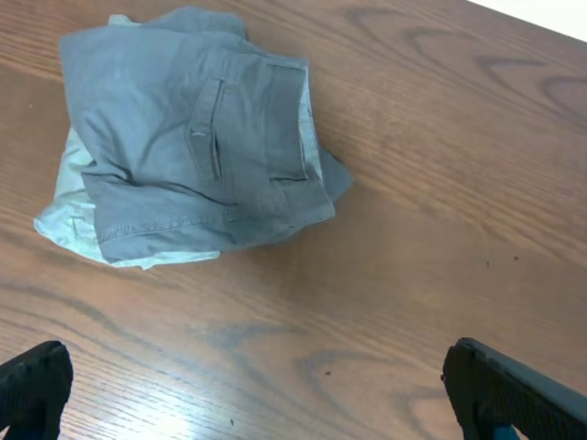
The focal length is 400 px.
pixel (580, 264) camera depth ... 51.8 centimetres
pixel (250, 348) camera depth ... 42.0 centimetres
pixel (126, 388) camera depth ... 38.8 centimetres
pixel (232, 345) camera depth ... 41.8 centimetres
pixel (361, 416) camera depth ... 42.2 centimetres
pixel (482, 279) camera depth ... 48.9 centimetres
